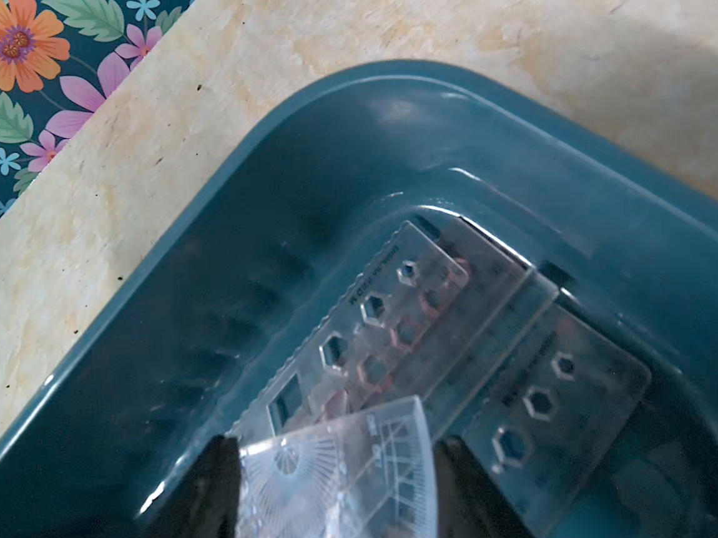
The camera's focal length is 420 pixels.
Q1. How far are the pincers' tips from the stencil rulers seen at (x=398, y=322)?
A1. I estimate 8.2 centimetres.

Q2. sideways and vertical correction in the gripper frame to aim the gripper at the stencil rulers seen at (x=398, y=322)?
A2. The gripper should go 2.7 centimetres right and 2.4 centimetres down.

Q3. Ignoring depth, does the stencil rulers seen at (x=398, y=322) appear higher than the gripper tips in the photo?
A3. Yes.

